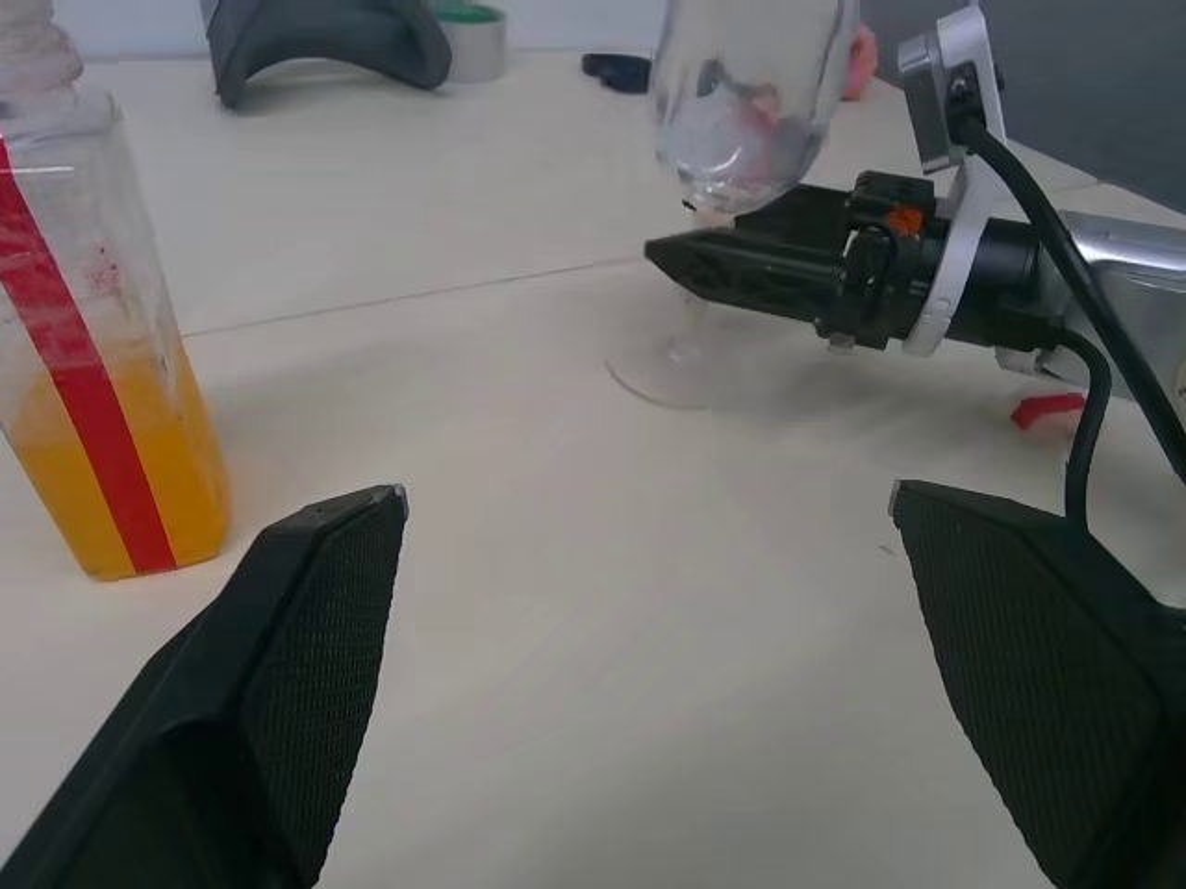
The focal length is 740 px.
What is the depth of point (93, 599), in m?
0.219
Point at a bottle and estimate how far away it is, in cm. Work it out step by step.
Location: (718, 60)
Edges: (656, 107), (836, 107)
Size in pixels = 836 - 656 = 180 px
Actual size ≈ 6.2 cm
Distance from the camera = focal length · actual size / size in pixels = 740 · 6.2 / 180 = 25.5 cm
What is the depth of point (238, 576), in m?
0.071
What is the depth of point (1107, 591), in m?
0.068
